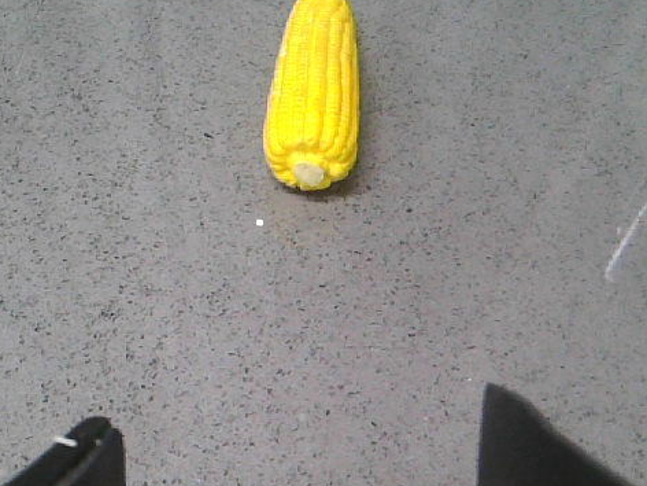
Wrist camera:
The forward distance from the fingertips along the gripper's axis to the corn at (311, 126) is 0.252 metres.
